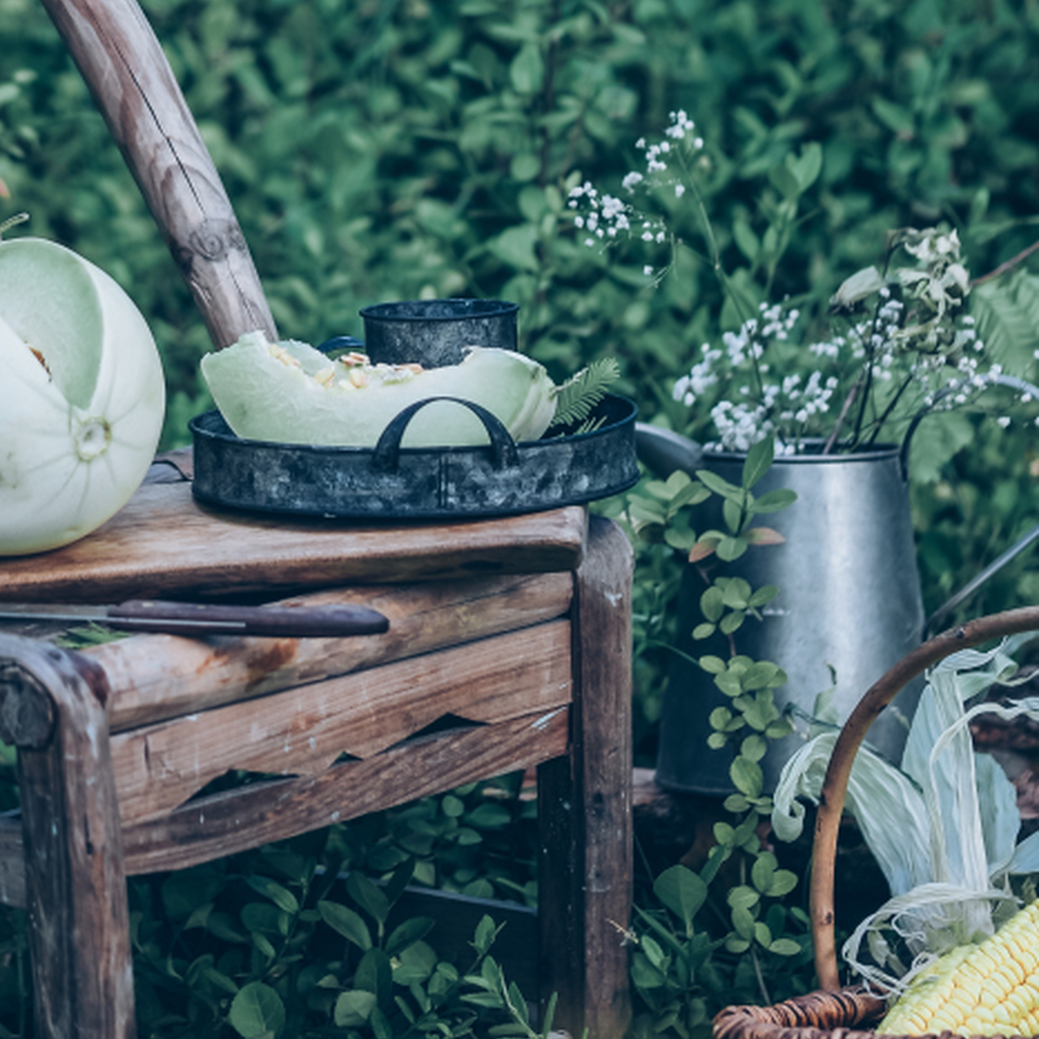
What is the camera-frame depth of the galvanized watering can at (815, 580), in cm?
366.8
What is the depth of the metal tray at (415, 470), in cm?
342.6
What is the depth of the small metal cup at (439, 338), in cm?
355.9
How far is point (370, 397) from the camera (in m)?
3.457
